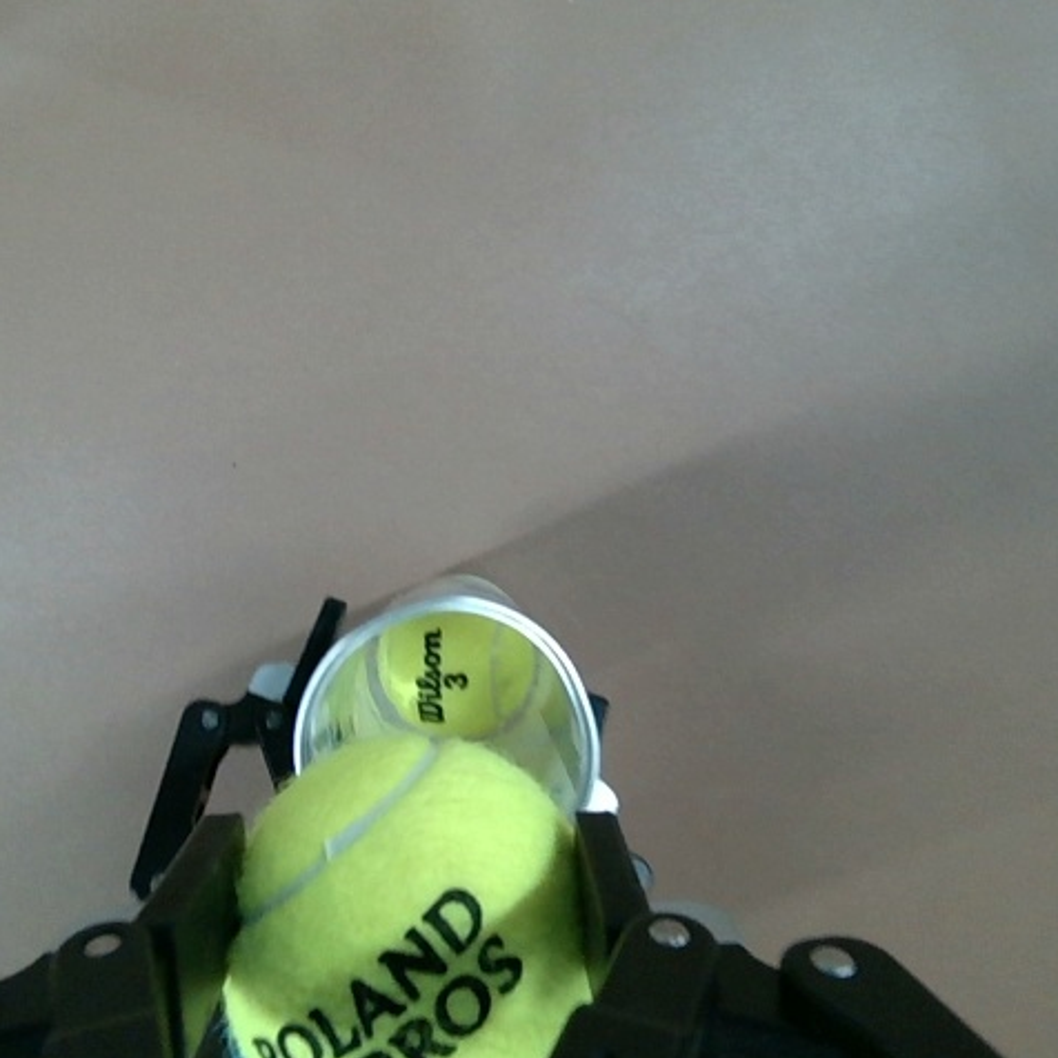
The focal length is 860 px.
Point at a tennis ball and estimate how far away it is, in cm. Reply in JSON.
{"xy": [405, 910], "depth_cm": 12.2}
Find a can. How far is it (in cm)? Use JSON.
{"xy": [330, 692], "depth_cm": 18.1}
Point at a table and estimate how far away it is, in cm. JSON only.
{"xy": [416, 265], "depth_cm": 39.8}
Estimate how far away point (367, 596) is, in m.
0.42
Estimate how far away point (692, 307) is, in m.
0.40
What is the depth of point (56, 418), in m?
0.41
